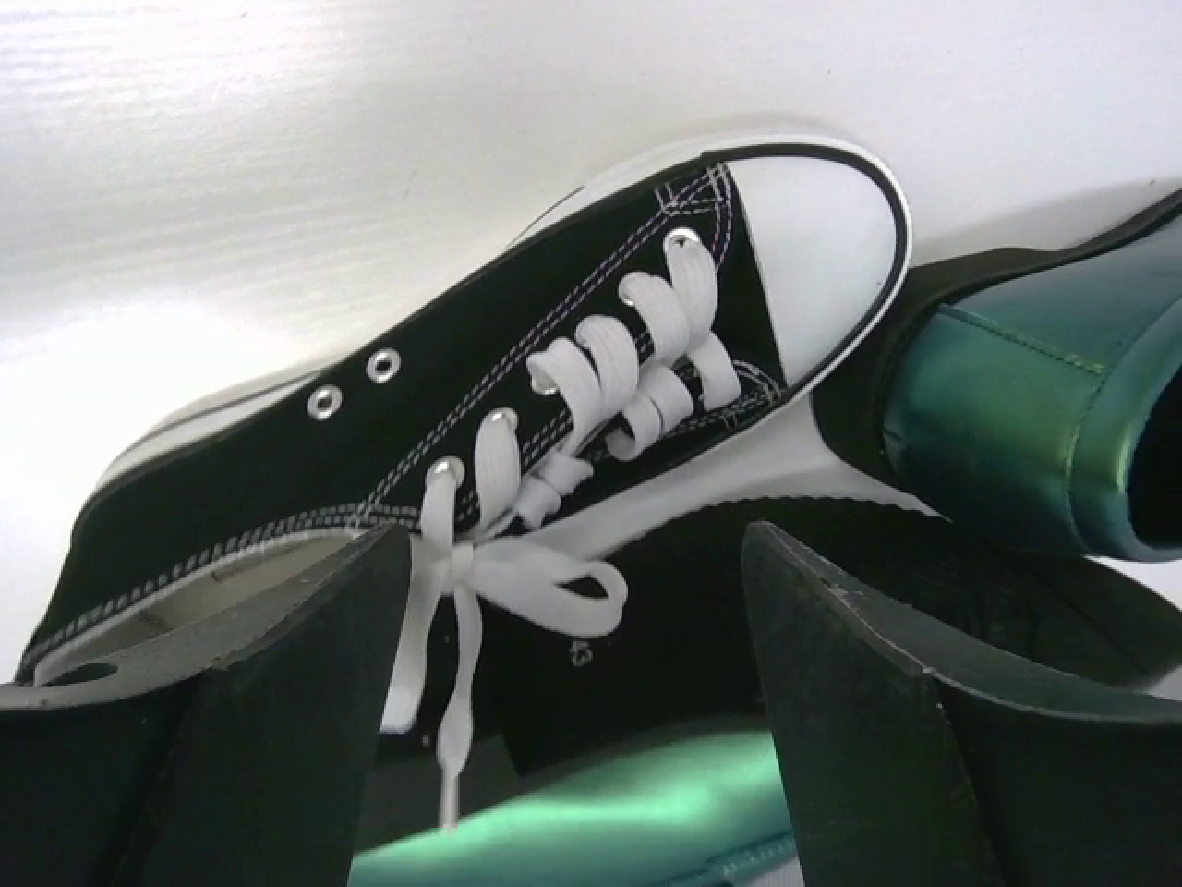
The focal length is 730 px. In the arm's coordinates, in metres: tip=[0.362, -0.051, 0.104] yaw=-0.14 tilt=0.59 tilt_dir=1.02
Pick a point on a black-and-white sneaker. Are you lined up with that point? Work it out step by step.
Black-and-white sneaker: pixel (588, 388)
Where the gripper would land: (553, 513)
Error right in the picture ≈ 0.008 m
Error up in the picture ≈ 0.027 m
Picture right, in the arm's axes = (cos(yaw), sin(yaw)) = (cos(-0.14), sin(-0.14)) = (0.990, -0.140)
Picture up, in the arm's axes = (-sin(yaw), cos(yaw)) = (0.140, 0.990)
Move = error right × picture right + error up × picture up = 0.008 × (0.990, -0.140) + 0.027 × (0.140, 0.990) = (0.012, 0.026) m
New position = tip + move = (0.362, -0.051) + (0.012, 0.026) = (0.374, -0.025) m
Distance to move = √(0.012² + 0.026²) = 0.029 m
Lined up (within 0.02 m)? 0.029 ≥ 0.02, so no
